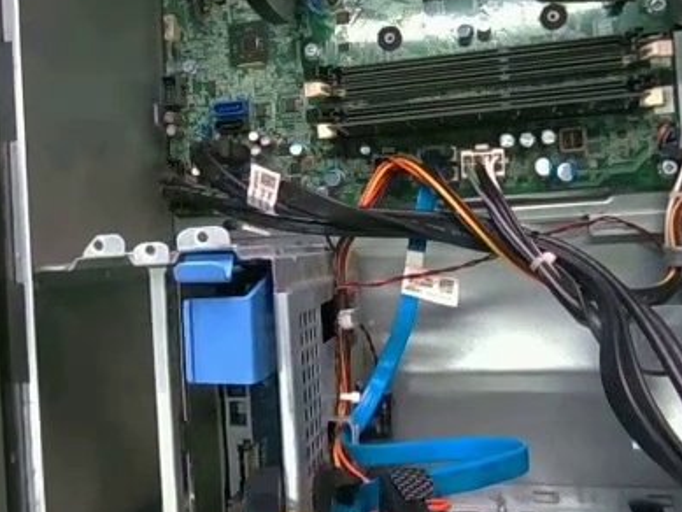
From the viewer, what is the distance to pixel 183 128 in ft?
1.182

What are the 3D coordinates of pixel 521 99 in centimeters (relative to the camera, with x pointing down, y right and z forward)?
(-7.1, 8.1, 31.9)

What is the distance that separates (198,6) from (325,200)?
0.152 metres

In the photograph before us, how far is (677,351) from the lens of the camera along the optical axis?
0.801ft

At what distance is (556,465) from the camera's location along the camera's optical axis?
0.346 meters

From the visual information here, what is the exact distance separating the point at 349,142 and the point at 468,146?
0.057 metres

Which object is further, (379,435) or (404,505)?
(379,435)

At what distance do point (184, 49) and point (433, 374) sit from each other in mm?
212

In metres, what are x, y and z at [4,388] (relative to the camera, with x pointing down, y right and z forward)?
(0.041, -0.105, 0.210)

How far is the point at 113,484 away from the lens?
11.35 inches

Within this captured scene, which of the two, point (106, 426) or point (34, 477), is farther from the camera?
point (106, 426)

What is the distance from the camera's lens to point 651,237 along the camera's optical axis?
0.322m

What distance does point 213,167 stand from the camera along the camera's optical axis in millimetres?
295

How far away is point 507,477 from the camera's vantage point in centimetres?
22.3

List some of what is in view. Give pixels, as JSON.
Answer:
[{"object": "blue data cable", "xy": [435, 463]}]

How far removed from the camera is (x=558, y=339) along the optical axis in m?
0.344

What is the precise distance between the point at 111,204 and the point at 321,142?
10.9cm

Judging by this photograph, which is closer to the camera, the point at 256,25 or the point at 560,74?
the point at 560,74
